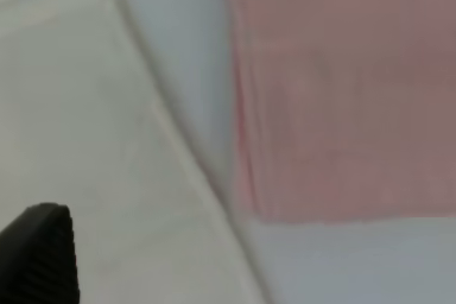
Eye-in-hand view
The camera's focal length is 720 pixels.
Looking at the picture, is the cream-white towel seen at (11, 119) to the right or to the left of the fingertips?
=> left
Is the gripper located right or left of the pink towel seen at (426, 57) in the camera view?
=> left
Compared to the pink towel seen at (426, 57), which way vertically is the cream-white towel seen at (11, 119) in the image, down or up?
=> down
